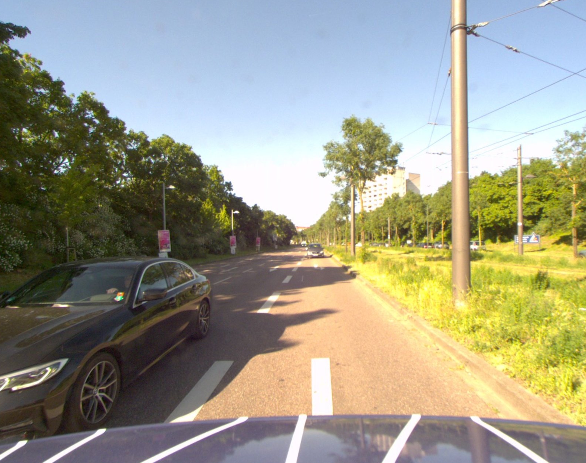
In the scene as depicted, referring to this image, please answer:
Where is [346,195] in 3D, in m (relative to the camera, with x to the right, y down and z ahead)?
(4.92, -3.21, 30.71)

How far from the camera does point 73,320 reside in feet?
11.4

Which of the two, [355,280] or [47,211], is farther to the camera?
[47,211]

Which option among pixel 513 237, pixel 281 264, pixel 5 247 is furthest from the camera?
pixel 513 237

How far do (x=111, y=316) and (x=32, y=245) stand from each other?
18.1m

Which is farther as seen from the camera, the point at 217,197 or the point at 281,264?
the point at 217,197

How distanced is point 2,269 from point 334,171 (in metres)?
17.2

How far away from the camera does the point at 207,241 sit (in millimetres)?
46902

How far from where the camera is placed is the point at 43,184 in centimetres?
2053

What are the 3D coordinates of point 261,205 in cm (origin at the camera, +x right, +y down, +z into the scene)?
(-698, -567, 7619)

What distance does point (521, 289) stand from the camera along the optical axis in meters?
9.34

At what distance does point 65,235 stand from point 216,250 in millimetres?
24611

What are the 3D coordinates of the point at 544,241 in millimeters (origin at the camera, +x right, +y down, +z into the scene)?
(32073, 1302, 41719)

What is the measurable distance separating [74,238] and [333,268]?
16.5m

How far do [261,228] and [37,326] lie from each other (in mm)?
70570

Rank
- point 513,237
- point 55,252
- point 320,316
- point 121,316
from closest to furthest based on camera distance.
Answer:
point 121,316
point 320,316
point 55,252
point 513,237

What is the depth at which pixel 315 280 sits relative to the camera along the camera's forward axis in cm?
1486

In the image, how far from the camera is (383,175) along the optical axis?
56.2 ft

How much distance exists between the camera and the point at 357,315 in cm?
754

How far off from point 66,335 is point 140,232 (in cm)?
2803

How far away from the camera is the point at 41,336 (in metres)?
3.09

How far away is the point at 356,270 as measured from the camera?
17.4 meters

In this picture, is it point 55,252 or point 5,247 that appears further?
point 55,252
